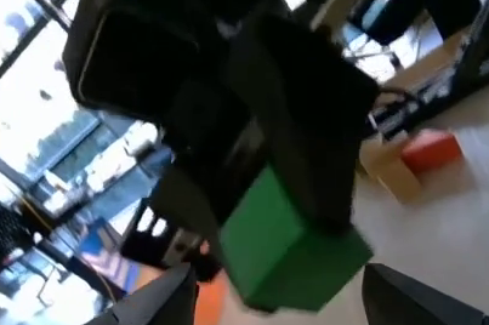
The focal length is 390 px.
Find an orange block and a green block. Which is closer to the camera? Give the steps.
Orange block: at (432, 149), depth: about 42.1 cm
Green block: at (293, 264), depth: about 10.8 cm
Compare the depths: 10.8 < 42.1
Closer to the camera: green block
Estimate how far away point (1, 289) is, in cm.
419.0
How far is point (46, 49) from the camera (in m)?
2.943
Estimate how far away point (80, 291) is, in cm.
345.1
